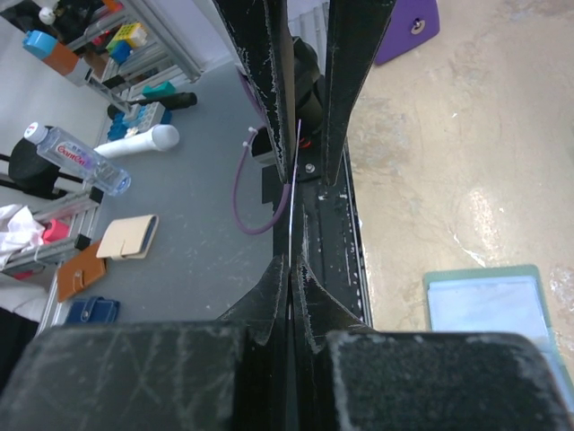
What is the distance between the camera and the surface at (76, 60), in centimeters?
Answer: 60.6 centimeters
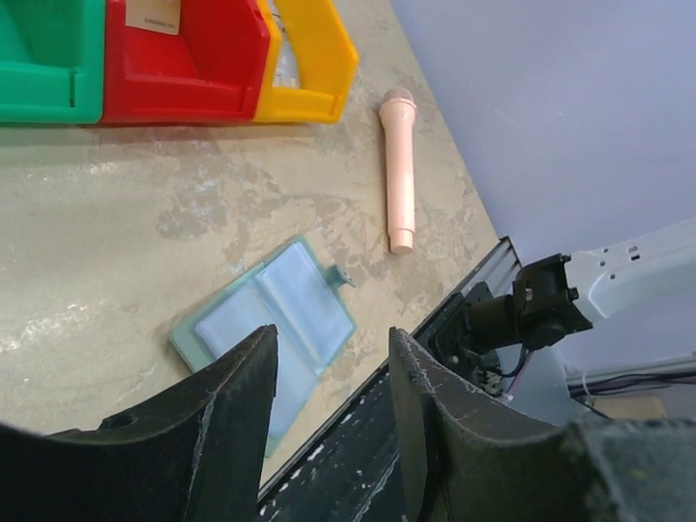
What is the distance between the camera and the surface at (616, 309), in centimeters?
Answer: 42.8 centimeters
